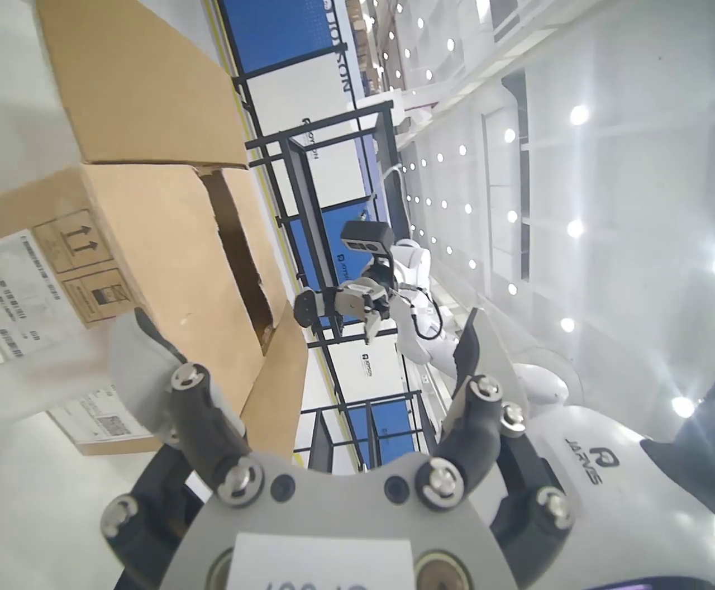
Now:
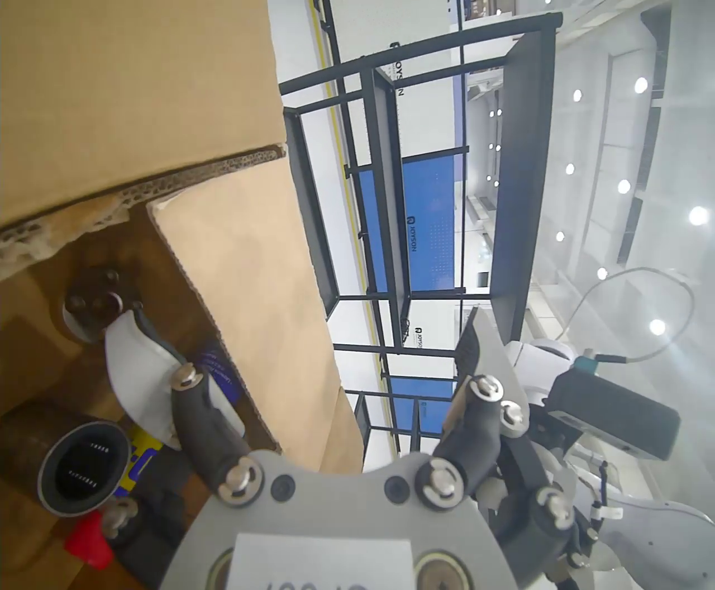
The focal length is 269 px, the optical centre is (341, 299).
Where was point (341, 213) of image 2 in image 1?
[278, 257]
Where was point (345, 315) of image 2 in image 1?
hidden
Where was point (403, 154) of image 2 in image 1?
[321, 205]
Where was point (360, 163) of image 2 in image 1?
[289, 214]
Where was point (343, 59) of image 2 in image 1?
[264, 133]
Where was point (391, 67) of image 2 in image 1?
[304, 137]
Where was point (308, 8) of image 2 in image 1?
[231, 92]
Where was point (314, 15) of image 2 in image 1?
[236, 98]
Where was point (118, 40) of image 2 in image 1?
[214, 129]
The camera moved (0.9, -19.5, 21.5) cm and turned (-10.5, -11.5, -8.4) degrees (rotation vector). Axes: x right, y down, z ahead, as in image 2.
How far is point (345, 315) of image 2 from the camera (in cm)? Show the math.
In image 1: hidden, so can't triangulate
Depth: about 270.5 cm
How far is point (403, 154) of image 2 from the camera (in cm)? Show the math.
In image 1: (321, 205)
Lens distortion: small
Corrected for the turn = (321, 205) rotated by (10.5, 11.5, 8.4) degrees = (395, 146)
Disparity in x = 395 - 403 = -8 px, too small to triangulate
Depth: about 250.6 cm
